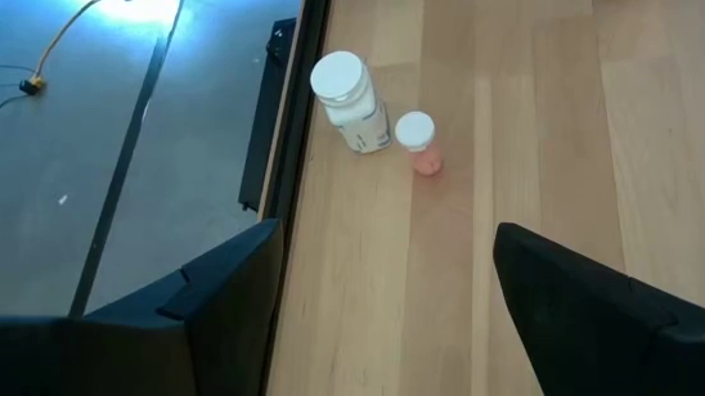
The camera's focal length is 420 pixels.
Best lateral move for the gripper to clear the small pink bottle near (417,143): left.
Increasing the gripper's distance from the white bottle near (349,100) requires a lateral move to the right.
